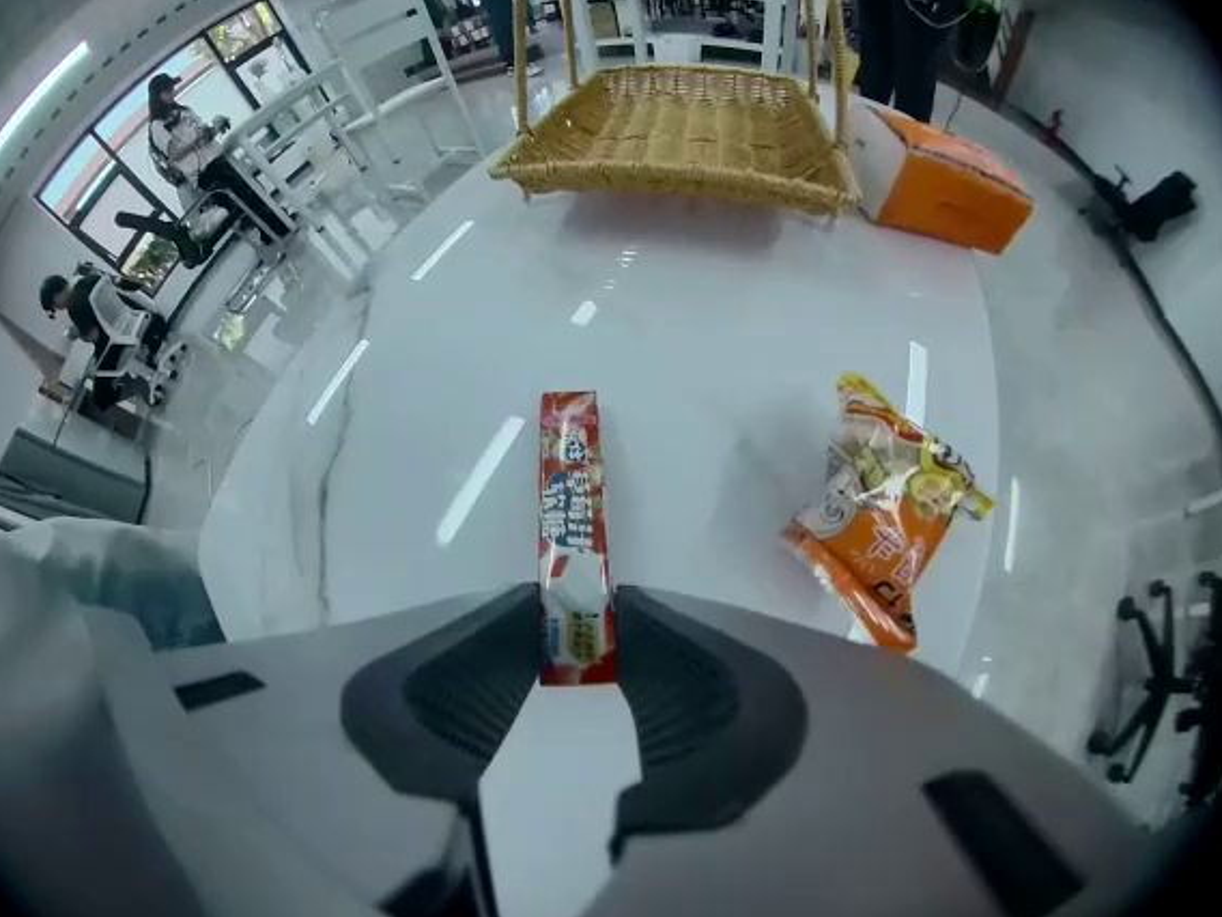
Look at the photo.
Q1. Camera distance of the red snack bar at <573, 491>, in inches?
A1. 4.6 inches.

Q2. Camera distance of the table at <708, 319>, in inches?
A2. 6.6 inches.

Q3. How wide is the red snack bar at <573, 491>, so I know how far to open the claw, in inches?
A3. 0.9 inches.

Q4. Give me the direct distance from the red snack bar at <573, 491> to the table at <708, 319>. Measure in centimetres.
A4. 12.2 centimetres.

